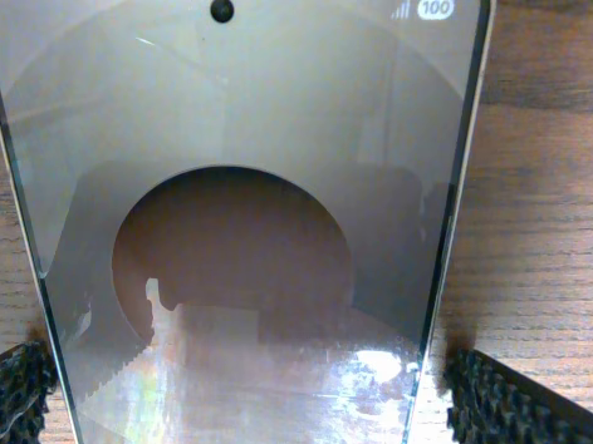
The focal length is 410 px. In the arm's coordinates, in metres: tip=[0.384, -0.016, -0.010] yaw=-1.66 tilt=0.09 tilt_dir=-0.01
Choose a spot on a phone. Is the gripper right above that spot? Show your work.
Phone: at (235, 132)
Spot straight below the gripper: (255, 370)
Offset right in the picture ≈ -0.003 m
Offset up in the picture ≈ 0.056 m
Picture right, in the arm's axes = (cos(yaw), sin(yaw)) = (cos(-1.66), sin(-1.66)) = (-0.089, -0.996)
Picture up, in the arm's axes = (-sin(yaw), cos(yaw)) = (0.996, -0.089)
Move = offset right × picture right + offset up × picture up = -0.003 × (-0.089, -0.996) + 0.056 × (0.996, -0.089) = (0.056, -0.002) m
Goal = tip + move = (0.384, -0.016) + (0.056, -0.002) = (0.440, -0.018) m
Distance to move = √(0.056² + (-0.002)²) = 0.056 m
Lined up (within 0.02 m)? 0.056 ≥ 0.02, so no
